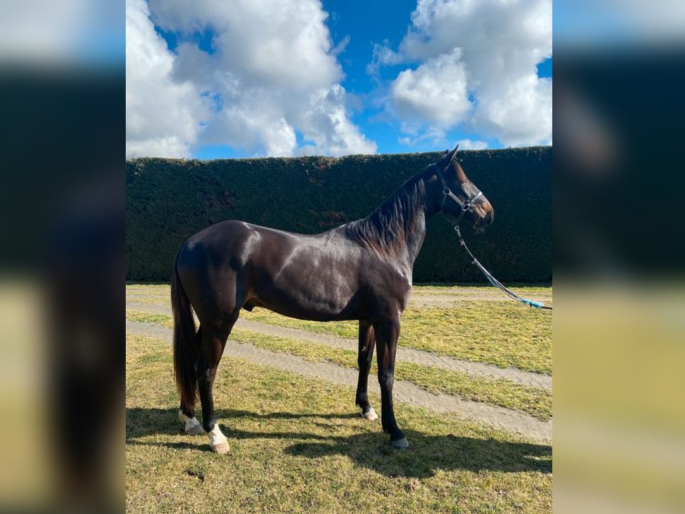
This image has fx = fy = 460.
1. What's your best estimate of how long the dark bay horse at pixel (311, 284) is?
244 cm.
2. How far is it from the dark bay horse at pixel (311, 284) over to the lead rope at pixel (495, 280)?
142 cm.
